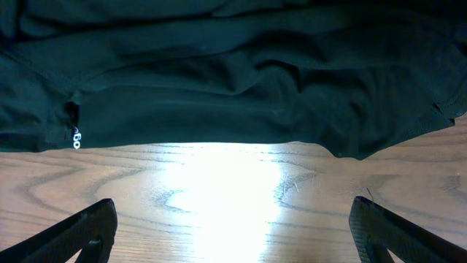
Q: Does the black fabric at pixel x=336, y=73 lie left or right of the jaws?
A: right
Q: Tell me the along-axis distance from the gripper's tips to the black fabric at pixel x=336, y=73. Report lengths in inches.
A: 5
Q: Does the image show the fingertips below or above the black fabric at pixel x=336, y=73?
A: below
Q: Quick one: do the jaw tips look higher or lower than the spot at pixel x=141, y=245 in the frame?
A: higher
